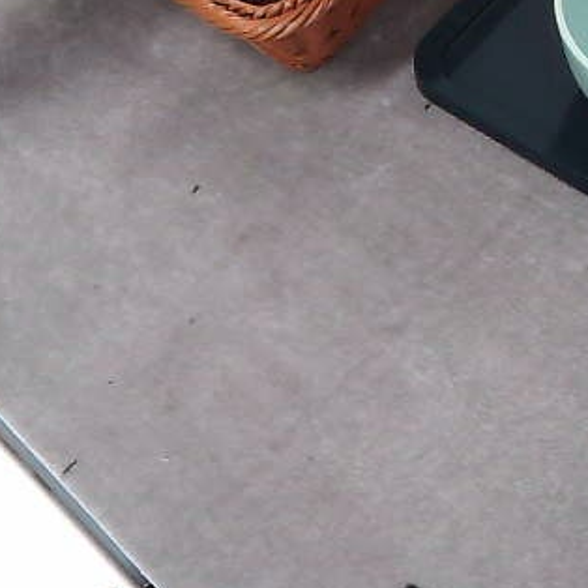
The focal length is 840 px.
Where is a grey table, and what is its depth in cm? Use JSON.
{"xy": [394, 399], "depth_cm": 36.3}
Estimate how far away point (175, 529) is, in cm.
37.1
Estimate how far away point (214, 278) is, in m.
0.414
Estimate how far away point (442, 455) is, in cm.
34.8
